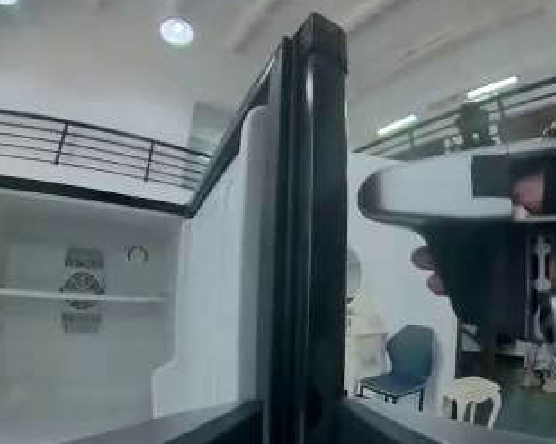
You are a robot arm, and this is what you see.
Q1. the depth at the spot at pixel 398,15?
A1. 4135 millimetres

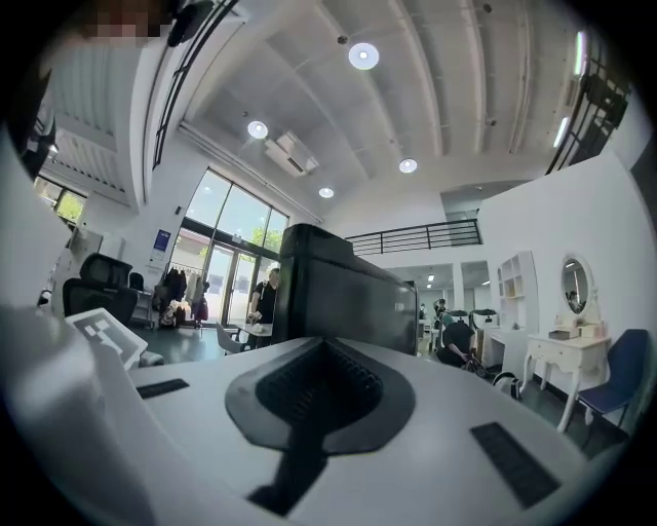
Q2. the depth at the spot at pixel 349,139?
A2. 4028 millimetres

